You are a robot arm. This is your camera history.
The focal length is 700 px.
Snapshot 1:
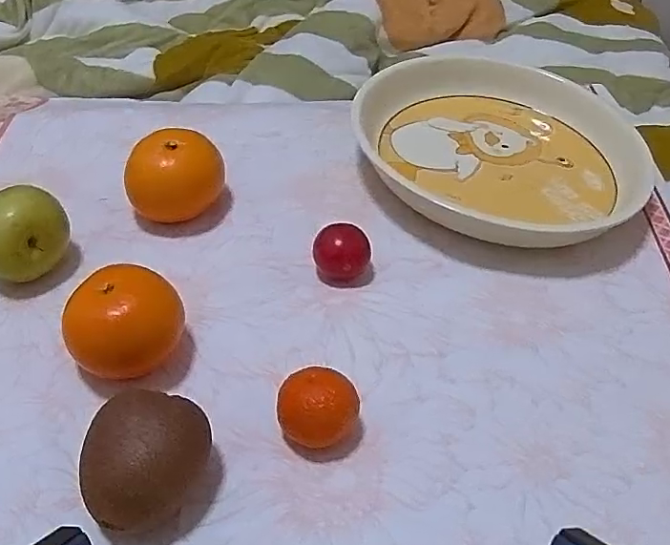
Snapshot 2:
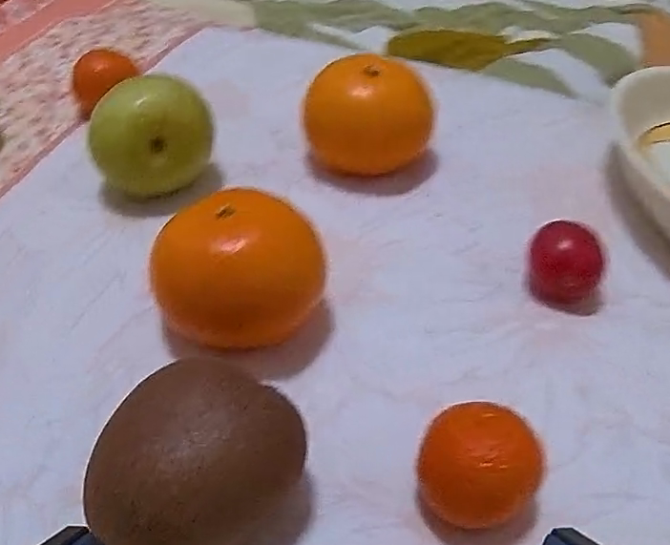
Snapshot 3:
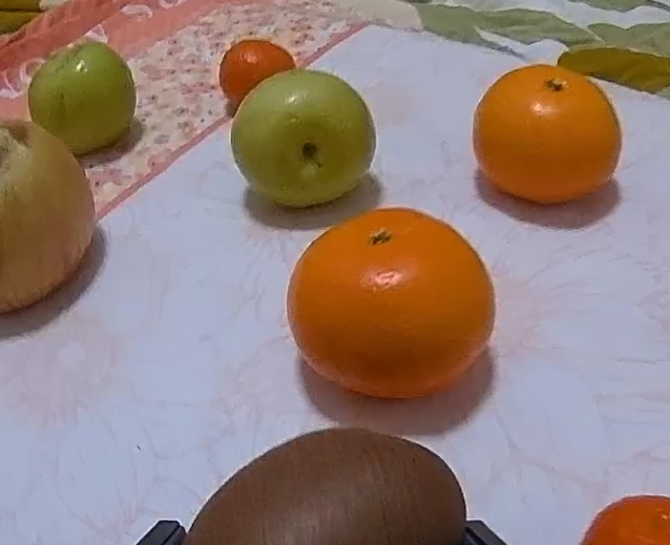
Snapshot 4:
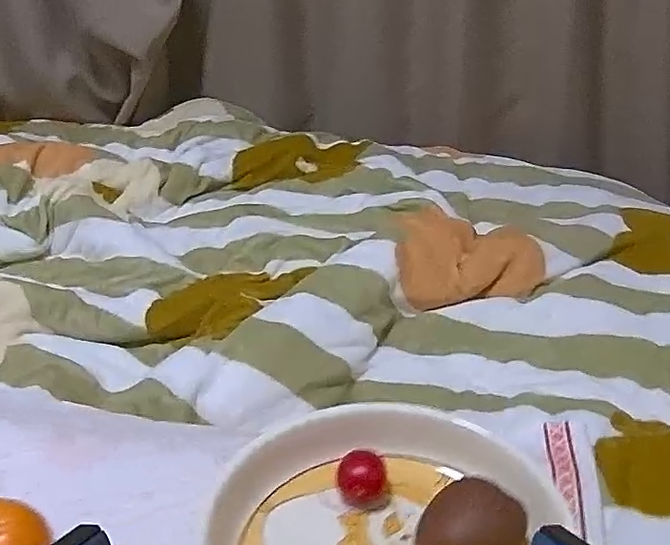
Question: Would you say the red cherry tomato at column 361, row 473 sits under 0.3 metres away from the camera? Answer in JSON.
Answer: {"result": false}

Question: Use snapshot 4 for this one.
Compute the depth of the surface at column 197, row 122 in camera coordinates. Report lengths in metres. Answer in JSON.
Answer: {"result_m": 1.362}

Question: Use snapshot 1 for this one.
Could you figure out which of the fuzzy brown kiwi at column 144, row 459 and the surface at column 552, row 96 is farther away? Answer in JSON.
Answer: {"result": "surface at column 552, row 96"}

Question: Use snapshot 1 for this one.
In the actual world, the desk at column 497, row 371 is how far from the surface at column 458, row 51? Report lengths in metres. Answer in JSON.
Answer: {"result_m": 0.731}

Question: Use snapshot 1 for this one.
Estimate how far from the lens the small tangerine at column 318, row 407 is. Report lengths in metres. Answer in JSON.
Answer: {"result_m": 0.299}

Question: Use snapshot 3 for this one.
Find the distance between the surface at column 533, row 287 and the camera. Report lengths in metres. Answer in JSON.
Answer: {"result_m": 0.239}

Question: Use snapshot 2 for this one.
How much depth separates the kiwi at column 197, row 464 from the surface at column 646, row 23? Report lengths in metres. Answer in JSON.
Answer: {"result_m": 0.690}

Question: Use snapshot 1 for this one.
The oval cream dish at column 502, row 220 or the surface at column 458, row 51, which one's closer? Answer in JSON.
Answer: {"result": "oval cream dish at column 502, row 220"}

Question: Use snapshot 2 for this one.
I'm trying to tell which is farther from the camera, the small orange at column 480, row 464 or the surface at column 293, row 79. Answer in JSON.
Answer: {"result": "surface at column 293, row 79"}

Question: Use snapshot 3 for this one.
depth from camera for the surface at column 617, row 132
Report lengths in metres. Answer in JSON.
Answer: {"result_m": 0.253}

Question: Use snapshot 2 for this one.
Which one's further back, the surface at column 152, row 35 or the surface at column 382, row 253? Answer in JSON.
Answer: {"result": "surface at column 152, row 35"}

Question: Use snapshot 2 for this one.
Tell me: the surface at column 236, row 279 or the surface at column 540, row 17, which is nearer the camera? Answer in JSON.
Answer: {"result": "surface at column 236, row 279"}

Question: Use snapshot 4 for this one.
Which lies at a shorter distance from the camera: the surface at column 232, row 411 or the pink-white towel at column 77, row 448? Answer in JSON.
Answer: {"result": "pink-white towel at column 77, row 448"}

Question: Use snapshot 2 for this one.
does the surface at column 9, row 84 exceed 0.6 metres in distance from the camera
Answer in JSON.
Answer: {"result": false}

